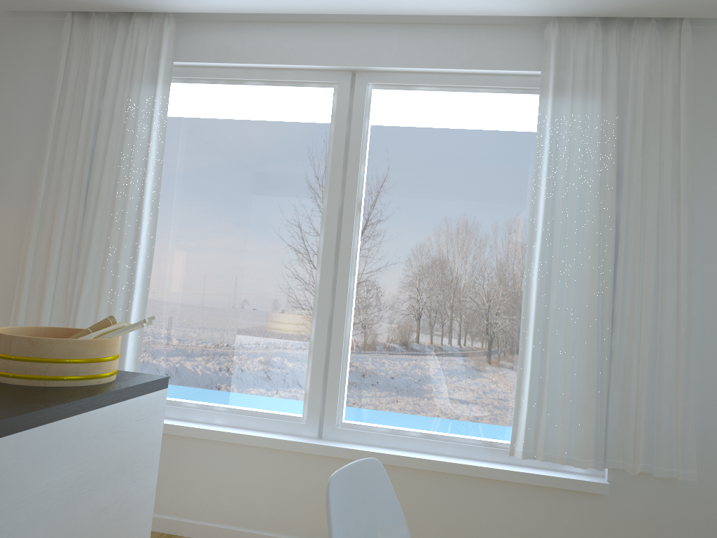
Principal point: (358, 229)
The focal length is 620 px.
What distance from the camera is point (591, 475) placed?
2.89 meters

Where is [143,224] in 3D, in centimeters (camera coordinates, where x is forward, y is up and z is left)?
(327, 3, 114)

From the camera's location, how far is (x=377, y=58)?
10.6ft

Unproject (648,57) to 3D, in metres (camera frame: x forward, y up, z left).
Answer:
(2.93, 0.81, -1.37)

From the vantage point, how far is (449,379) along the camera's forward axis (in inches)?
121

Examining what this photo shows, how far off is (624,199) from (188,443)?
2454 mm

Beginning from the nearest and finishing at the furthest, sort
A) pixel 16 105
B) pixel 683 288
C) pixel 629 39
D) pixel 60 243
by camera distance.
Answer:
pixel 683 288 < pixel 629 39 < pixel 60 243 < pixel 16 105

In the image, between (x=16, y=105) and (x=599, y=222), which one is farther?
(x=16, y=105)

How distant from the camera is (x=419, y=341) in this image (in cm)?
312

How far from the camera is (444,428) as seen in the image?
3.06m

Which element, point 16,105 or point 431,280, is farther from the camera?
point 16,105

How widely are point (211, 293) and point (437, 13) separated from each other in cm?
186

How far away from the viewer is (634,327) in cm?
280

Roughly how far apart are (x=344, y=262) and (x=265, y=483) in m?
1.17

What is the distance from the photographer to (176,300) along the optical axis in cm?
336

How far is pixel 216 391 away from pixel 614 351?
199cm

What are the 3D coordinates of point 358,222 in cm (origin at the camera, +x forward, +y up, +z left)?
(323, 4, 0)

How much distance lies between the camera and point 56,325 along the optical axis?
3.28 metres

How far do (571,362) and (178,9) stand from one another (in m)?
2.66

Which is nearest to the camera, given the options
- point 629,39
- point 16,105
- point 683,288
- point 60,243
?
point 683,288

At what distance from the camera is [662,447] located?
8.93 feet

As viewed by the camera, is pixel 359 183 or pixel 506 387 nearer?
pixel 506 387

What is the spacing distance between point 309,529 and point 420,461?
65cm
